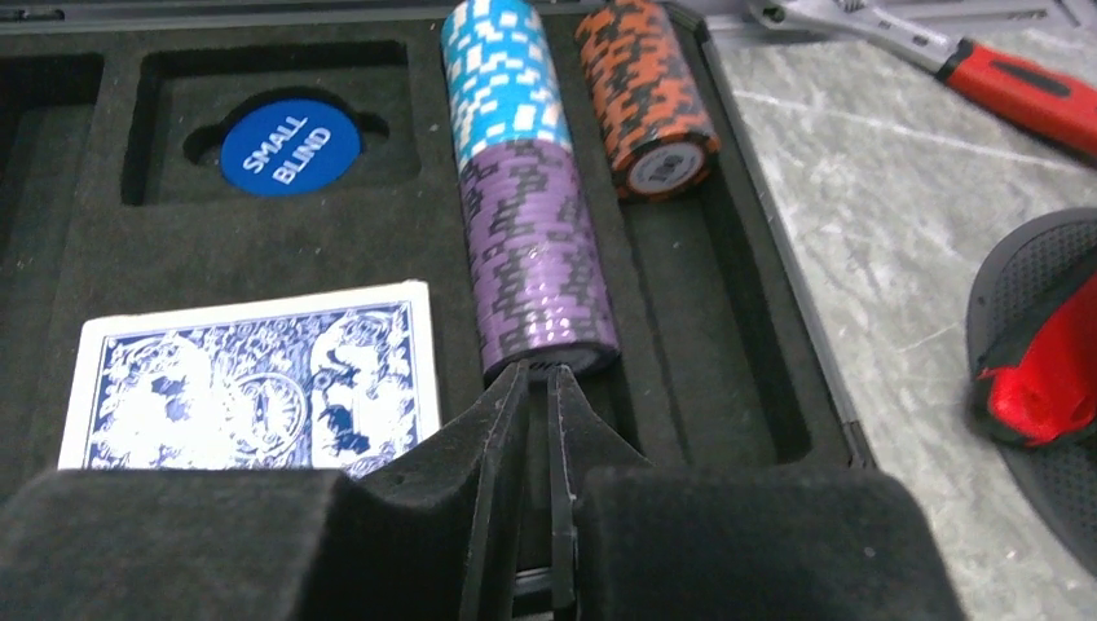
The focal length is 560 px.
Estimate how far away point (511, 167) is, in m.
0.168
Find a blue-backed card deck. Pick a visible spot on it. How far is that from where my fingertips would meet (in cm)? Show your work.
Where the fingertips would meet: at (536, 378), depth: about 14.9 cm
Blue-backed card deck: at (287, 382), depth: about 14.6 cm
Forward = object depth - fingertip depth = 14.6 - 14.9 = -0.3 cm
Right of the fingertips: about -6.5 cm
Down from the fingertips: about 0.1 cm
Total distance = sqrt(forward^2 + right^2 + down^2) = sqrt((-0.3)^2 + (-6.5)^2 + 0.1^2) = 6.5 cm
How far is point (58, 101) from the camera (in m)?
0.204
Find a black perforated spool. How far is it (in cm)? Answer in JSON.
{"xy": [1034, 255], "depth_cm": 26.1}
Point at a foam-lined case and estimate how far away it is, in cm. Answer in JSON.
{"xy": [135, 236], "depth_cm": 16.5}
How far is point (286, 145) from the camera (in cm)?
20.5
